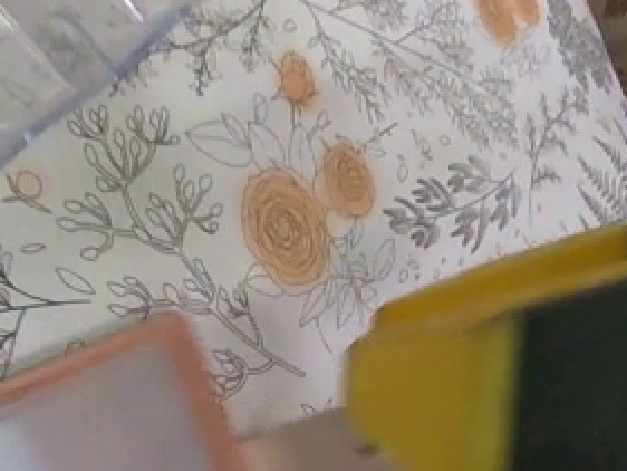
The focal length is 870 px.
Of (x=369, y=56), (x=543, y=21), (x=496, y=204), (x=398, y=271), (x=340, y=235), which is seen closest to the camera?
(x=340, y=235)

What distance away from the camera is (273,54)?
0.964 ft

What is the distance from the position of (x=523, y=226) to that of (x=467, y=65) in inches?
3.03

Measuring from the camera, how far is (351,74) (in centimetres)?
32.6

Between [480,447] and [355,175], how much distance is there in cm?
19.0

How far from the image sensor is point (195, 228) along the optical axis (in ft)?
0.807

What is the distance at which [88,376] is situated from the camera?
205mm

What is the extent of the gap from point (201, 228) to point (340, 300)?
2.34 inches

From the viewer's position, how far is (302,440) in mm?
250

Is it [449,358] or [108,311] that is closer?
[449,358]

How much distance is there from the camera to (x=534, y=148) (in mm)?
425

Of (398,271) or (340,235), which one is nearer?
(340,235)

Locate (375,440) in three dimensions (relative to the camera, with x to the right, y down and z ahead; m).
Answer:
(0.011, 0.035, 0.145)

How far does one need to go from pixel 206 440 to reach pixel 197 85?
106 mm

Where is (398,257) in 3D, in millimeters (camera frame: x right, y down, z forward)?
(31, 8, 316)

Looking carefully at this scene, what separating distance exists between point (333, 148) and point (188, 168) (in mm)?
70

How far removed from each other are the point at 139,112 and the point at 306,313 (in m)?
0.080

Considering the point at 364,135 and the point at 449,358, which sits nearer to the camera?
the point at 449,358

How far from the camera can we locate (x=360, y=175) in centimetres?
31.2

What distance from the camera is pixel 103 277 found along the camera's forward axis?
219 millimetres

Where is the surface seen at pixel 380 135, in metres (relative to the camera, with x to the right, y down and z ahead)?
(0.025, -0.038, 0.329)

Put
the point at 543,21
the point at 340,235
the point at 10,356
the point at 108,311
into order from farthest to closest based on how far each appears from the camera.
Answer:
the point at 543,21 > the point at 340,235 > the point at 108,311 > the point at 10,356

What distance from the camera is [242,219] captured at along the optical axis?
261mm
